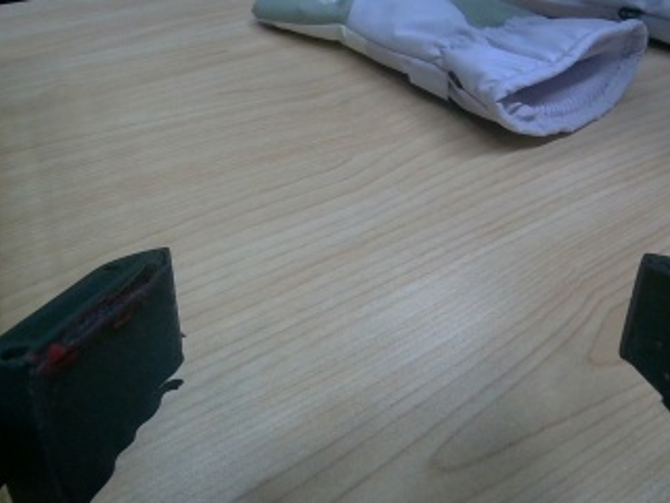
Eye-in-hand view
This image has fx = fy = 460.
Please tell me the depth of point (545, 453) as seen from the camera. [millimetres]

Around 116 millimetres

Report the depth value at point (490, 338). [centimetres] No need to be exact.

Around 14 centimetres

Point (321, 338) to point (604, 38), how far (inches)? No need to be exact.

Around 8 inches

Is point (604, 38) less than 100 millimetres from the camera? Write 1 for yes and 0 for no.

0

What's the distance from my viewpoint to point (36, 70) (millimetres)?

Around 295 millimetres

